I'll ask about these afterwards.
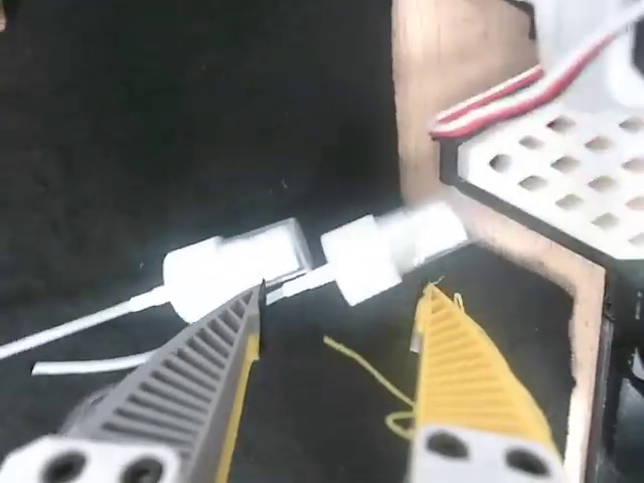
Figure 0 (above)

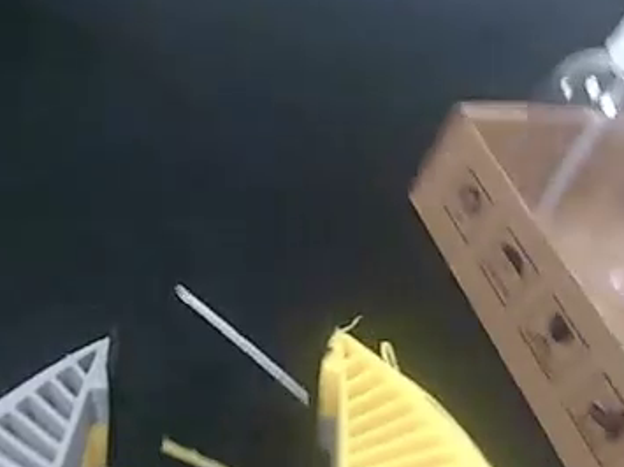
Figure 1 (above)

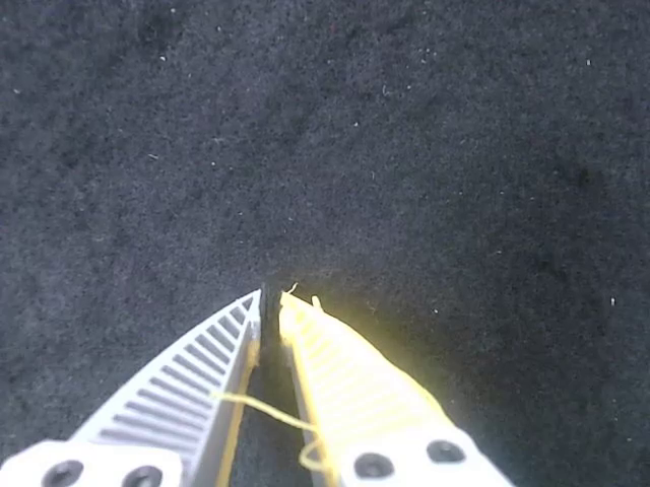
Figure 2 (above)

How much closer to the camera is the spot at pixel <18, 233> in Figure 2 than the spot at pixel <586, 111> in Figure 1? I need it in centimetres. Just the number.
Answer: 16.7
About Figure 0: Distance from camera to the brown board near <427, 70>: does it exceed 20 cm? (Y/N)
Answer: N.
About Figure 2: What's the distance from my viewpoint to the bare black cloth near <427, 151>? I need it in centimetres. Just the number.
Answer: 14.8
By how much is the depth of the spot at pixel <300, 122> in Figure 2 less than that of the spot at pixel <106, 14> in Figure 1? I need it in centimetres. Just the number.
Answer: 24.9
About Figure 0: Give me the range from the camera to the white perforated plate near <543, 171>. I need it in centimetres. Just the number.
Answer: 12.6
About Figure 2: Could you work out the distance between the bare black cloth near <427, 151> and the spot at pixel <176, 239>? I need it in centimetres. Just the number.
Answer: 8.4
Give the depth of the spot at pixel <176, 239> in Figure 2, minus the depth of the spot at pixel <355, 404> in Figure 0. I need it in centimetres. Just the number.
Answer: -2.2
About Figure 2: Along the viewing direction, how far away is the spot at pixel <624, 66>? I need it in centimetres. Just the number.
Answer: 15.2
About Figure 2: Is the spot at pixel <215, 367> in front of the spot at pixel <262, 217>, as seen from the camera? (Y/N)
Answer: Y.
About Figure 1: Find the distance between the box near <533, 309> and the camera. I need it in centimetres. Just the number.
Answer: 30.8
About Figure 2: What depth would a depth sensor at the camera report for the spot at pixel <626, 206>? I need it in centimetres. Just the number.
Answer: 14.9
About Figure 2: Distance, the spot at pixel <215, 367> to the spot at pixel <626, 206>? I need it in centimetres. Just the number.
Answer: 13.7
